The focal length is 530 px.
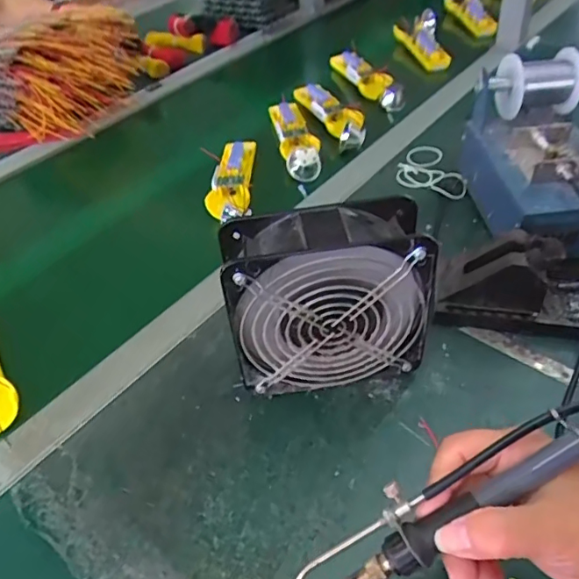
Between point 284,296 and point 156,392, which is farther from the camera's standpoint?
point 156,392

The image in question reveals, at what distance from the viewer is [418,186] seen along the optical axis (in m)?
0.65

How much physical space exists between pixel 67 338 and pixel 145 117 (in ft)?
2.02

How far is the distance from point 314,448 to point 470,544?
6.97 inches

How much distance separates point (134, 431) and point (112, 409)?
3.3 cm

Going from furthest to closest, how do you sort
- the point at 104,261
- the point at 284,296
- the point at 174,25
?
the point at 104,261 > the point at 174,25 > the point at 284,296

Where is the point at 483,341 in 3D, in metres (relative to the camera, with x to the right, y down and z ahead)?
(0.173, 0.047, 0.475)

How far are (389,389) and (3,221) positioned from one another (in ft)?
3.44

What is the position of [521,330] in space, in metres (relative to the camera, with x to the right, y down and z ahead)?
(0.204, 0.036, 0.467)

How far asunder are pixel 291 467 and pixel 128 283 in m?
0.95

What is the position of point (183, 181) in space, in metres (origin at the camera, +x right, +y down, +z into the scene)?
(-0.224, -0.229, 1.127)

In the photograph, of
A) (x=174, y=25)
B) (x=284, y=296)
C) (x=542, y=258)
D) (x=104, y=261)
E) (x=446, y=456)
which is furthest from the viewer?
(x=104, y=261)

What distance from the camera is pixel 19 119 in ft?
2.75

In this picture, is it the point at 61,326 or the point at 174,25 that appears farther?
the point at 61,326

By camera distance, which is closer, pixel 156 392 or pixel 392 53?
pixel 156 392

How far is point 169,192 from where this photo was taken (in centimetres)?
114.5

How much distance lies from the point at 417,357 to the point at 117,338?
1.05 metres

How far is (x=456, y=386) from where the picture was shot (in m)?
0.45

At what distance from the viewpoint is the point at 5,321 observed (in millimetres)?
1296

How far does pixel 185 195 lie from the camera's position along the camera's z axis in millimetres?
1147

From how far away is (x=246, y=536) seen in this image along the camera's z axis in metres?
0.37

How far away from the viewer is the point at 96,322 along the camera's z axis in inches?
52.04

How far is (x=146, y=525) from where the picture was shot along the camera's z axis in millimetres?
377
